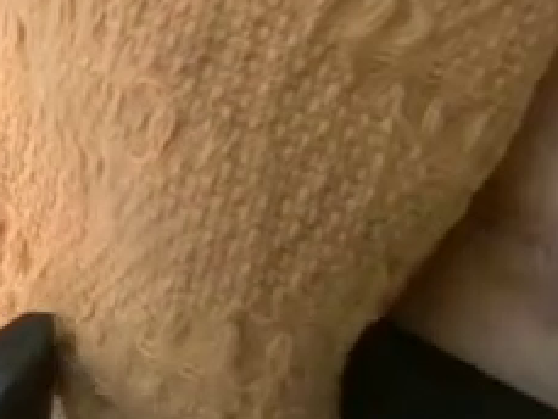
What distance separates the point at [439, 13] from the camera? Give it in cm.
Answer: ~8.2 centimeters
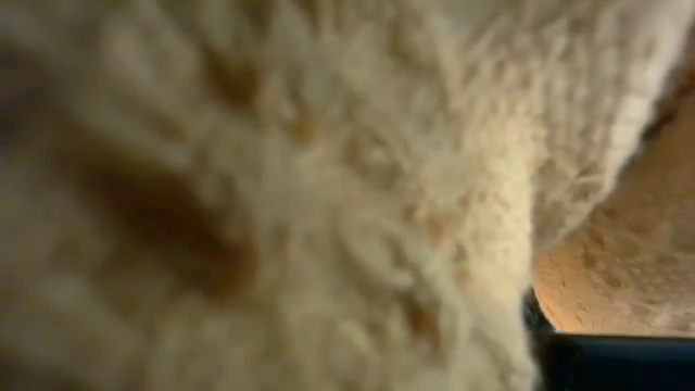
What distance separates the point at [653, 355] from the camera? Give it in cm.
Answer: ~3.5 centimeters
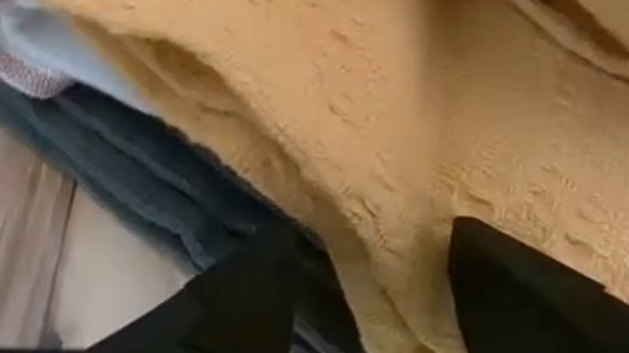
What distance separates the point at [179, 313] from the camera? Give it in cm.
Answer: ~6.8 centimeters
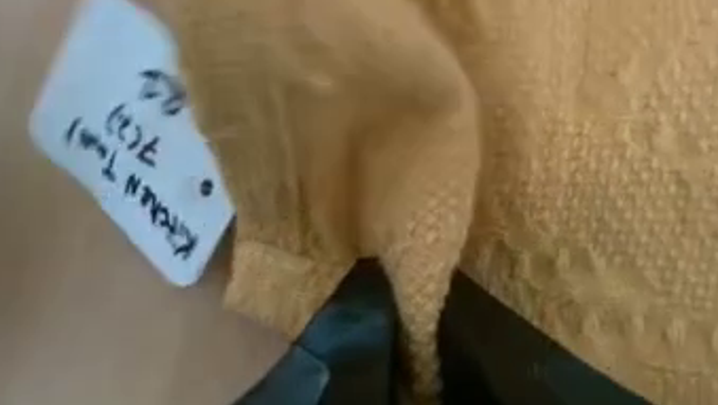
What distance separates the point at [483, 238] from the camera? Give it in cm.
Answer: ~11.4 centimeters
